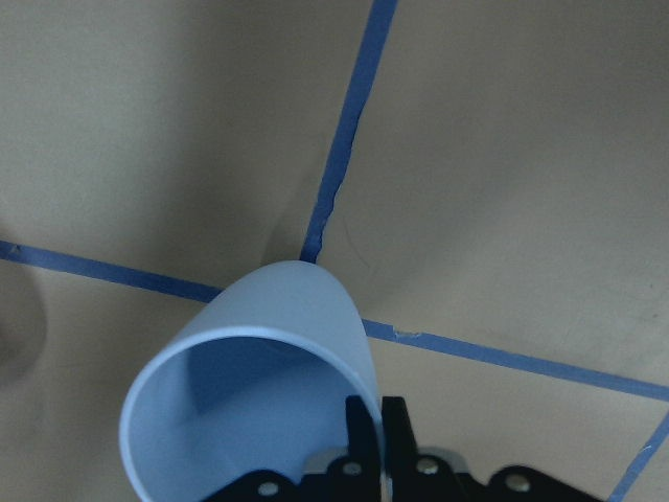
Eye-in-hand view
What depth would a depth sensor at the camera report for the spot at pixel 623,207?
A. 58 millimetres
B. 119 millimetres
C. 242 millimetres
C
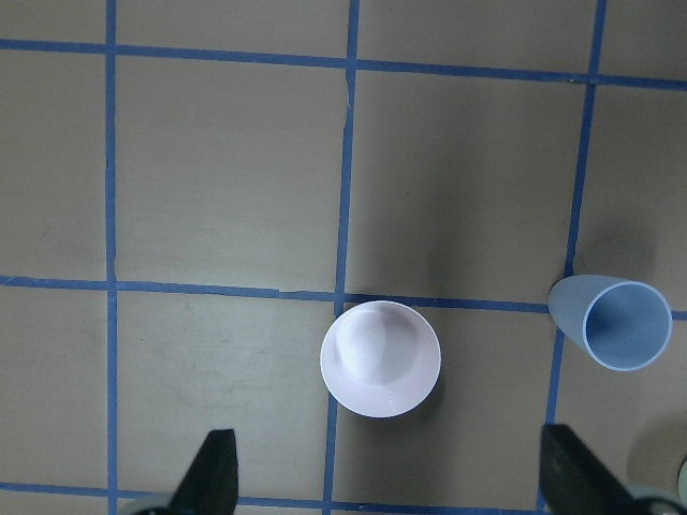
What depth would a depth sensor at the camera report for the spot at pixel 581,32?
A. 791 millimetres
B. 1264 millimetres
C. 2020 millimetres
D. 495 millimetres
D
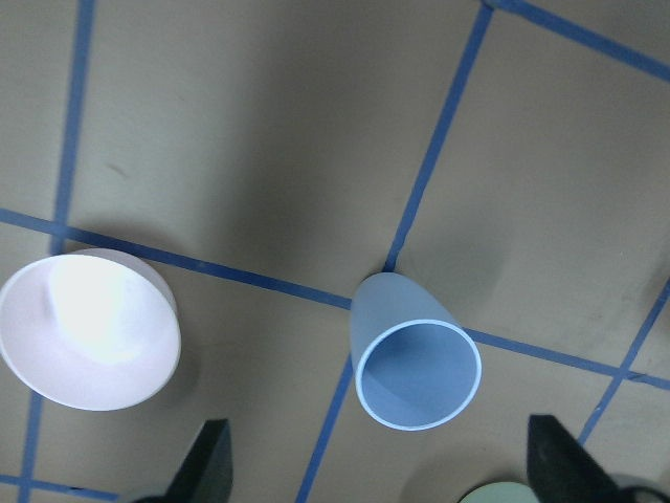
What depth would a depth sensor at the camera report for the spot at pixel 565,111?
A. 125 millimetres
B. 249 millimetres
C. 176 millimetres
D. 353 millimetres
D
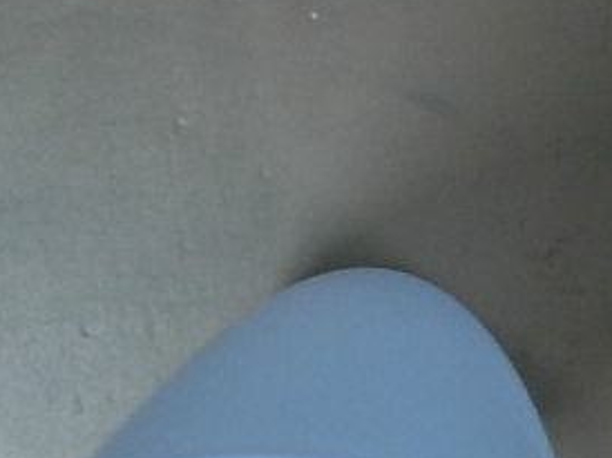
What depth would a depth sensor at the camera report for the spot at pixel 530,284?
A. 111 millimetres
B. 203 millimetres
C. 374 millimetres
B
